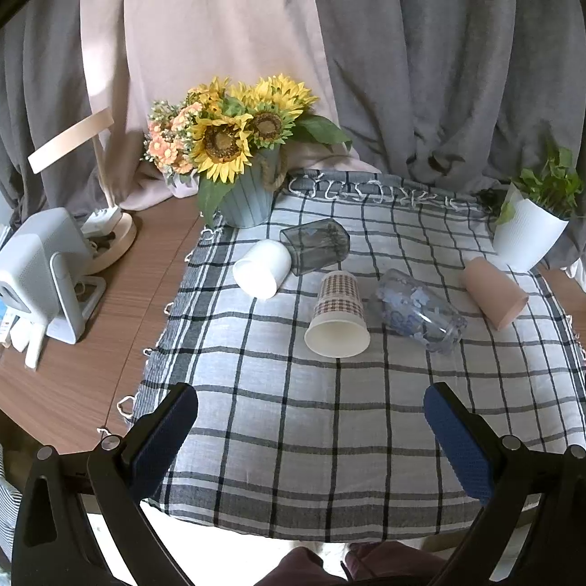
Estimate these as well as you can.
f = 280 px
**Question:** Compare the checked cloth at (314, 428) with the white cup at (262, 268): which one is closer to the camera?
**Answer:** The checked cloth, by the look of it.

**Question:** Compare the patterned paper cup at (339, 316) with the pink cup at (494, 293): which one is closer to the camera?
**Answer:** The patterned paper cup, by the look of it.

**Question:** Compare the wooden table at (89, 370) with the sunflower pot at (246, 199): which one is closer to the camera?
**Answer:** The wooden table, by the look of it.

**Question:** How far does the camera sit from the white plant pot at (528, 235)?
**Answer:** 38.7 centimeters from the camera.

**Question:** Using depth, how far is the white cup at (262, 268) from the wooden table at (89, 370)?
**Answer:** Roughly 31.6 centimeters in a straight line.

